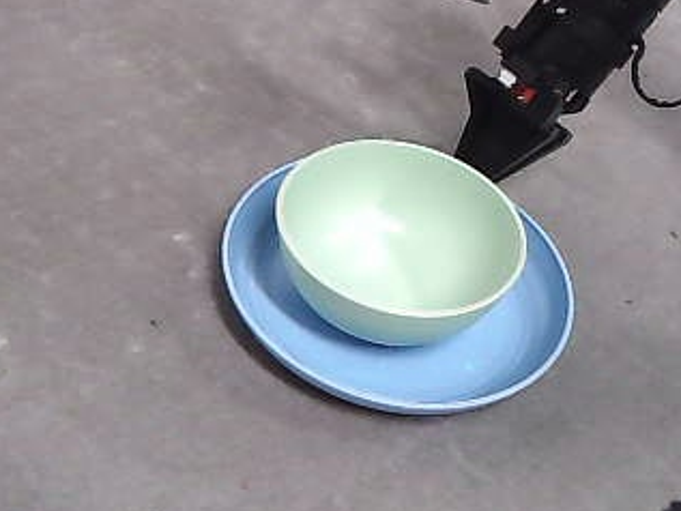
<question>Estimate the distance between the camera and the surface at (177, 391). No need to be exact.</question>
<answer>About 488 mm.</answer>
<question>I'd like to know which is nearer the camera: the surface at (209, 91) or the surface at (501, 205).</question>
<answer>The surface at (501, 205), by the look of it.</answer>
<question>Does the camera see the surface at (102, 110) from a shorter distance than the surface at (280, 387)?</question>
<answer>no</answer>
